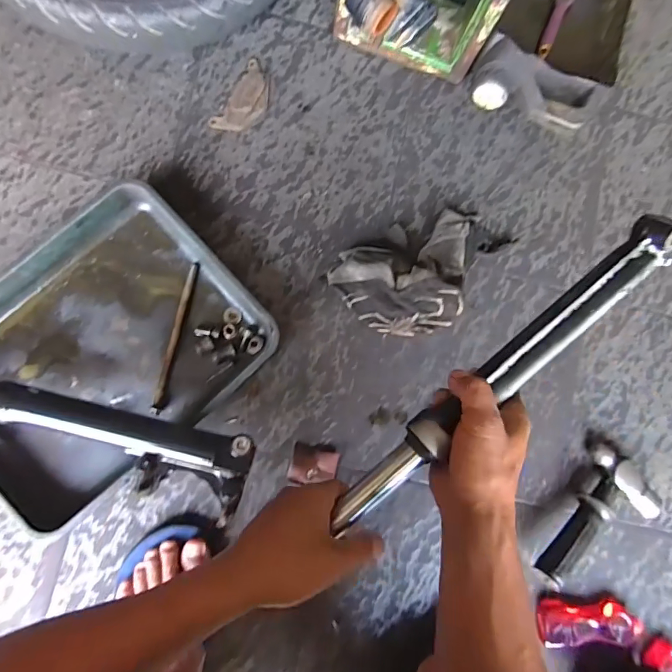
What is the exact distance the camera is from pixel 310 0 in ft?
2.037

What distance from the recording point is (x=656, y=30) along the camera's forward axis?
67.7cm

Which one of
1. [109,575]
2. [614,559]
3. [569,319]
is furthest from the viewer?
[614,559]

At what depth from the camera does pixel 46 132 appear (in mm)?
559

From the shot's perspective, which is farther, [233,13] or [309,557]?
[233,13]

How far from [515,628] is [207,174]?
582 mm

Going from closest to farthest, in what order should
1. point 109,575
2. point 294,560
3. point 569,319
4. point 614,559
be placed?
point 294,560, point 569,319, point 109,575, point 614,559

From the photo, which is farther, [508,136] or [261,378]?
[508,136]

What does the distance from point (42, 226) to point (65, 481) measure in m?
0.316

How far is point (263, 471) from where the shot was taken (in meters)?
0.547

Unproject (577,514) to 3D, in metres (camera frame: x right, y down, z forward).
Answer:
(0.303, 0.225, 0.547)

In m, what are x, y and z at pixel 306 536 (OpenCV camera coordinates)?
(-0.023, 0.156, 0.337)

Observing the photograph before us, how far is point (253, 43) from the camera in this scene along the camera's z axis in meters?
0.604

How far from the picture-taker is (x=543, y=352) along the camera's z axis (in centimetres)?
36.3

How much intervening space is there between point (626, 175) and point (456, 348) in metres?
0.372

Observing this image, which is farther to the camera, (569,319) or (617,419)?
(617,419)

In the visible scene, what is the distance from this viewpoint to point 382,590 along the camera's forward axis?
1.776 feet

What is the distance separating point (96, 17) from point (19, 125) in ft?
0.558

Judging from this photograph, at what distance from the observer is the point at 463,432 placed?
13.14 inches

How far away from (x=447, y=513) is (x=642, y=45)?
0.774 m

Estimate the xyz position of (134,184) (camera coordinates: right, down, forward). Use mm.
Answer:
(-238, -178, 509)

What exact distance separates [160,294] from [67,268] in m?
0.114

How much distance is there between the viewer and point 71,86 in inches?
22.47
